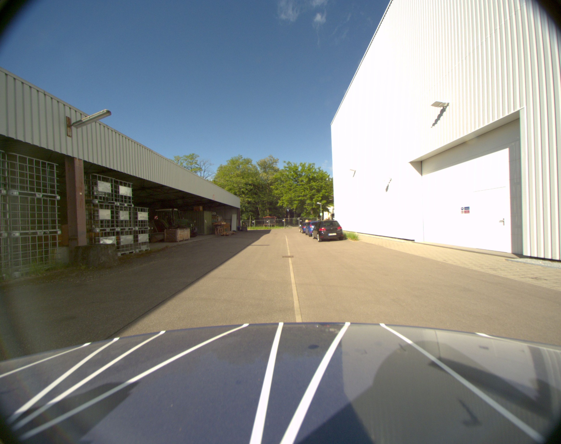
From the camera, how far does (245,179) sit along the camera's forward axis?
44.8 metres

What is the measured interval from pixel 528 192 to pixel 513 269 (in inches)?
86.7

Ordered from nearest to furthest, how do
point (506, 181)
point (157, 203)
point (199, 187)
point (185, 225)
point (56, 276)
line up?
point (56, 276)
point (506, 181)
point (199, 187)
point (185, 225)
point (157, 203)

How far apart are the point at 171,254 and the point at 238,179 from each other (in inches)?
1228

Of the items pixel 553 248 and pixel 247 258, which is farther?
pixel 247 258

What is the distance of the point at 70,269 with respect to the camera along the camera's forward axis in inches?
267

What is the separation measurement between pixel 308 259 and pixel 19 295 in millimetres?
8502

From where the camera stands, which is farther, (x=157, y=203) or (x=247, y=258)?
(x=157, y=203)

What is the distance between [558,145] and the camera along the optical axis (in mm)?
4923

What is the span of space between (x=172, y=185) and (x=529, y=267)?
53.9 ft

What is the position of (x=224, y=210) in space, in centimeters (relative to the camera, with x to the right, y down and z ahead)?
(-976, -227, 3363)

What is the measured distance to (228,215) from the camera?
110 ft

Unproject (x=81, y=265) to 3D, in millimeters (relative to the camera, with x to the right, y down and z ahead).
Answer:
(-6753, 1386, 6650)

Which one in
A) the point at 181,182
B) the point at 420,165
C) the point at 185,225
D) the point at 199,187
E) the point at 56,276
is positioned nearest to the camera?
the point at 56,276

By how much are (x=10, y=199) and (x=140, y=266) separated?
3.74m

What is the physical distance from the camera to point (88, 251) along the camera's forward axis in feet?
21.9

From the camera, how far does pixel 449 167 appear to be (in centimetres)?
894

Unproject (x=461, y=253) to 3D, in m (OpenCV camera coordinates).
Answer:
(7.21, 1.16, 7.90)

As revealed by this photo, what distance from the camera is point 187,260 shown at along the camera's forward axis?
8820 mm

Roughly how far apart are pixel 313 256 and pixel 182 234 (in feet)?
37.2

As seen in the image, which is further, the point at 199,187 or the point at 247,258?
the point at 199,187

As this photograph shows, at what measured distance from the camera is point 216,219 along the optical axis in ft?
102

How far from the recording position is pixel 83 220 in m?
7.26
